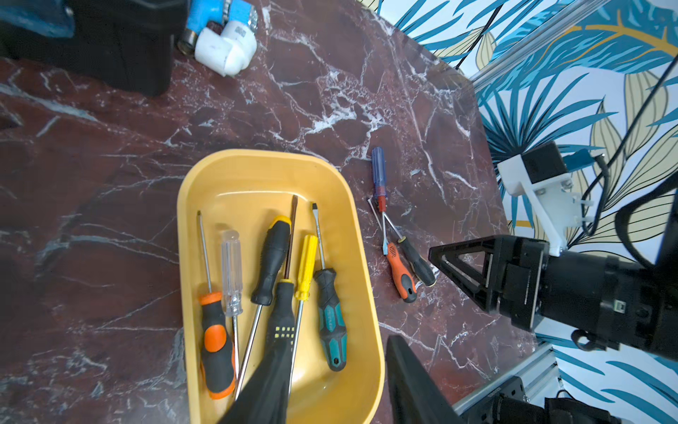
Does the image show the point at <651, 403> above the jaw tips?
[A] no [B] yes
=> A
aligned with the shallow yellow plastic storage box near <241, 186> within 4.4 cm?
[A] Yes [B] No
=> B
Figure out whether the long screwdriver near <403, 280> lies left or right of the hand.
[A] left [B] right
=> B
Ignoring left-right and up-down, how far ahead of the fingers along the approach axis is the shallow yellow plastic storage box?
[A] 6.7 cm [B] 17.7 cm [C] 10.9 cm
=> B
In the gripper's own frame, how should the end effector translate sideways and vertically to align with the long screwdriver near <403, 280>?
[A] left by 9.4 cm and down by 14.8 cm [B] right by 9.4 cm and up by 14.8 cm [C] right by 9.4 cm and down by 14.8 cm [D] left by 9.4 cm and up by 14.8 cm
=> C
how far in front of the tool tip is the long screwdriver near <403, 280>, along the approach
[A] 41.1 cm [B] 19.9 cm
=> B
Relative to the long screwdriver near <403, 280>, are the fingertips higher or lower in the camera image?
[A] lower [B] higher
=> A
